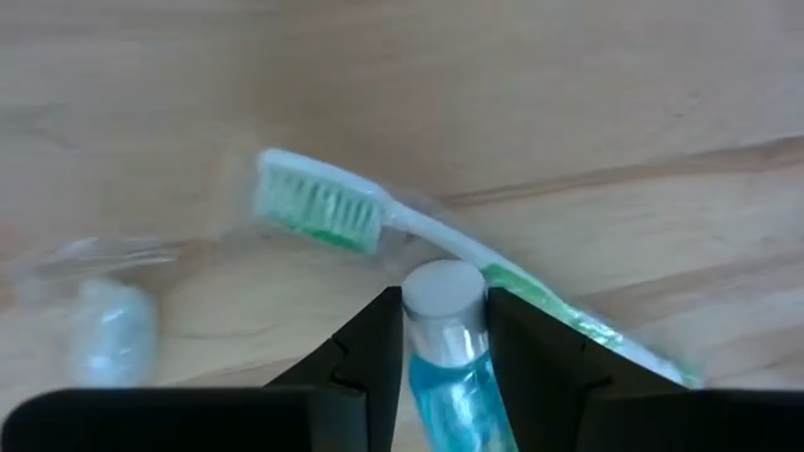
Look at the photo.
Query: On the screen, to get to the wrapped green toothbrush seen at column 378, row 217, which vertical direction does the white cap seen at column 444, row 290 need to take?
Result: Up.
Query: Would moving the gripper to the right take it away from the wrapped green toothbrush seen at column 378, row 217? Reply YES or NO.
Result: YES.
